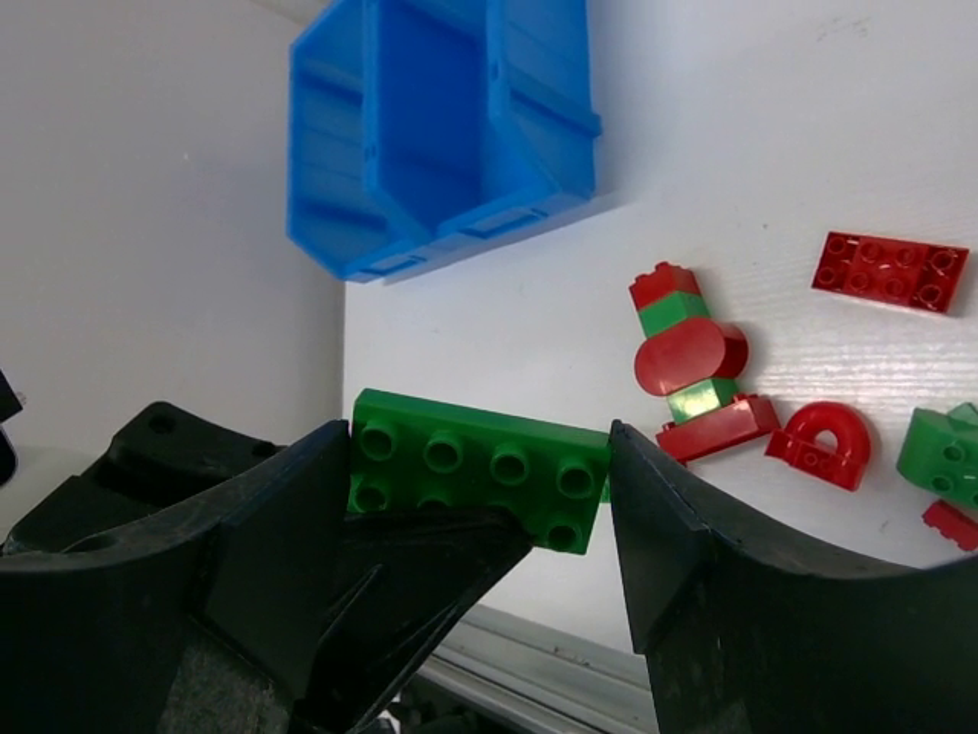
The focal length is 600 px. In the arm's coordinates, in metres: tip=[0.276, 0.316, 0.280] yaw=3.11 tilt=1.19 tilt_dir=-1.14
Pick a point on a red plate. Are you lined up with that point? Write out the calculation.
Red plate: pixel (891, 271)
Spot straight below the gripper: (478, 439)
Offset right in the picture ≈ 0.027 m
Offset up in the picture ≈ 0.082 m
Picture right, in the arm's axes = (cos(yaw), sin(yaw)) = (cos(3.11), sin(3.11)) = (-1.000, 0.032)
Picture up, in the arm's axes = (-sin(yaw), cos(yaw)) = (-0.032, -1.000)
Move = offset right × picture right + offset up × picture up = 0.027 × (-1.000, 0.032) + 0.082 × (-0.032, -1.000) = (-0.030, -0.081) m
Target = tip + move = (0.276, 0.316) + (-0.030, -0.081) = (0.246, 0.235) m
Distance to move = √((-0.030)² + (-0.081)²) = 0.086 m
Lined up (within 0.02 m)? 0.086 ≥ 0.02, so no
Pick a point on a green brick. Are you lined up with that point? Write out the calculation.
Green brick: pixel (940, 451)
Spot straight below the gripper: (478, 439)
Offset right in the picture ≈ 0.043 m
Offset up in the picture ≈ -0.007 m
Picture right, in the arm's axes = (cos(yaw), sin(yaw)) = (cos(3.11), sin(3.11)) = (-1.000, 0.032)
Picture up, in the arm's axes = (-sin(yaw), cos(yaw)) = (-0.032, -1.000)
Move = offset right × picture right + offset up × picture up = 0.043 × (-1.000, 0.032) + (-0.007) × (-0.032, -1.000) = (-0.043, 0.008) m
Target = tip + move = (0.276, 0.316) + (-0.043, 0.008) = (0.233, 0.324) m
Distance to move = √((-0.043)² + 0.008²) = 0.044 m
Lined up (within 0.02 m)? 0.044 ≥ 0.02, so no
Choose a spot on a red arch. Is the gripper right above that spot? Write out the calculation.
Red arch: pixel (821, 444)
Spot straight below the gripper: (478, 439)
Offset right in the picture ≈ -0.015 m, ignoring height (the point only appears right of the landing spot because of the viewpoint)
Offset up in the picture ≈ -0.004 m
Picture right, in the arm's axes = (cos(yaw), sin(yaw)) = (cos(3.11), sin(3.11)) = (-1.000, 0.032)
Picture up, in the arm's axes = (-sin(yaw), cos(yaw)) = (-0.032, -1.000)
Move = offset right × picture right + offset up × picture up = -0.015 × (-1.000, 0.032) + (-0.004) × (-0.032, -1.000) = (0.015, 0.004) m
Target = tip + move = (0.276, 0.316) + (0.015, 0.004) = (0.291, 0.320) m
Distance to move = √(0.015² + 0.004²) = 0.016 m
Lined up (within 0.02 m)? 0.016 < 0.02, so yes
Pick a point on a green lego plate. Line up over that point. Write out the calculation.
Green lego plate: pixel (474, 467)
Spot straight below the gripper: (478, 439)
Offset right in the picture ≈ 0.005 m
Offset up in the picture ≈ -0.006 m
Picture right, in the arm's axes = (cos(yaw), sin(yaw)) = (cos(3.11), sin(3.11)) = (-1.000, 0.032)
Picture up, in the arm's axes = (-sin(yaw), cos(yaw)) = (-0.032, -1.000)
Move = offset right × picture right + offset up × picture up = 0.005 × (-1.000, 0.032) + (-0.006) × (-0.032, -1.000) = (-0.005, 0.006) m
Target = tip + move = (0.276, 0.316) + (-0.005, 0.006) = (0.271, 0.322) m
Distance to move = √((-0.005)² + 0.006²) = 0.008 m
Lined up to begin with (within 0.02 m)? 0.008 < 0.02, so yes
